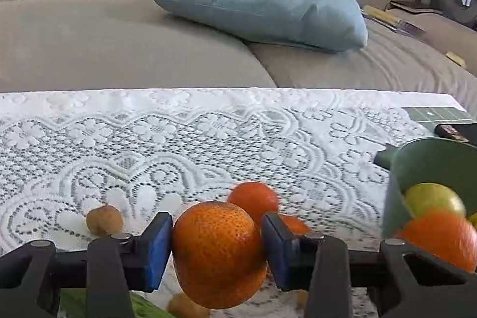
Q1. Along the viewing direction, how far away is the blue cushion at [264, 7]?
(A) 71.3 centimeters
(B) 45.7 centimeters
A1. (A) 71.3 centimeters

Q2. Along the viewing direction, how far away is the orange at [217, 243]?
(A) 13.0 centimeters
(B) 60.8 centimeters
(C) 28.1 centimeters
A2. (A) 13.0 centimeters

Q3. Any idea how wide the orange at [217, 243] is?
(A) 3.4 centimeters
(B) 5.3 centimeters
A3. (A) 3.4 centimeters

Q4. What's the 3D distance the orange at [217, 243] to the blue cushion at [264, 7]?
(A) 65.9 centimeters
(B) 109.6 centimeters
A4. (A) 65.9 centimeters

